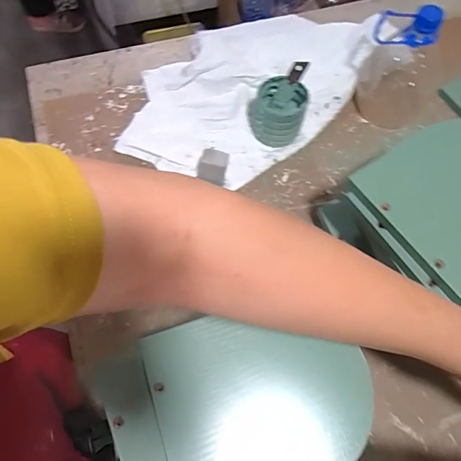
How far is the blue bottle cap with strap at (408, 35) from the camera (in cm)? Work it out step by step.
Opposite edges: (373, 32), (442, 22)
Physical size ≈ 8.2 cm
Size in the image = √((442 - 373)² + (32 - 22)²) = 70 px
Focal length ≈ 370 px
Depth = focal length · physical size / size in the image = 370 · 8.2 / 70 = 43.3 cm
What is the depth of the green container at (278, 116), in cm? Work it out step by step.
Opposite edges: (278, 76), (278, 147)
Physical size ≈ 9.2 cm
Size in the image = 147 - 76 = 71 px
Depth = focal length · physical size / size in the image = 370 · 9.2 / 71 = 47.9 cm
